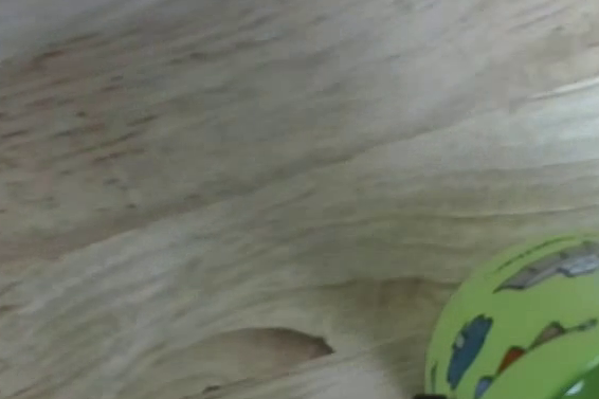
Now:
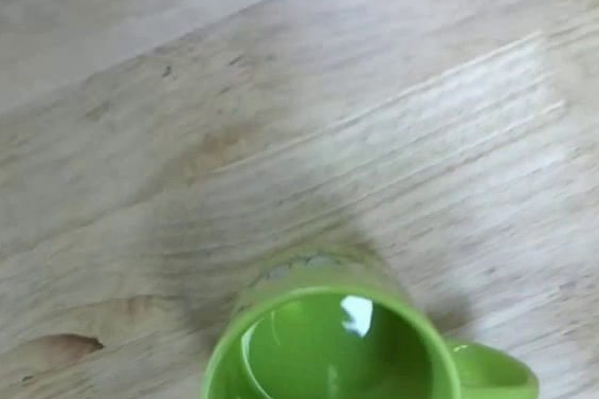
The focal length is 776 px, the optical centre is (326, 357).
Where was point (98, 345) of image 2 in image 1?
[326, 349]
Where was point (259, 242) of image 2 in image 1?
out of view
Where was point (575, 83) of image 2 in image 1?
out of view
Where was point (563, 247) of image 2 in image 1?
out of view
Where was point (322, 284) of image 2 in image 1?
moved
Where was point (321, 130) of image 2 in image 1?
out of view
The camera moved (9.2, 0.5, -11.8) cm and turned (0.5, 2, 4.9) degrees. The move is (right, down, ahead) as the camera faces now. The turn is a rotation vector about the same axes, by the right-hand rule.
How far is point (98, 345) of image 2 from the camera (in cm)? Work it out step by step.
In image 1: (326, 349)
Lens distortion: small
Without the rotation = (326, 349) rotated by (-0.5, -2, -4.9) degrees = (299, 357)
Parallax in x = 299 - 98 = 201 px
Pixels from centre = 299 - 326 = -27 px
Depth = (focal length * move right - pixels from centre * move ahead) / parallax = (776 * 9.2 - (-27) * (-11.8)) / 201 = (7139.2 - 318.6) / 201 = 6820.6 / 201 = 33.9 cm
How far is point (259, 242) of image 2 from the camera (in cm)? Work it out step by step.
In image 1: out of view, so can't triangulate
Estimated depth ≈ 33.1 cm
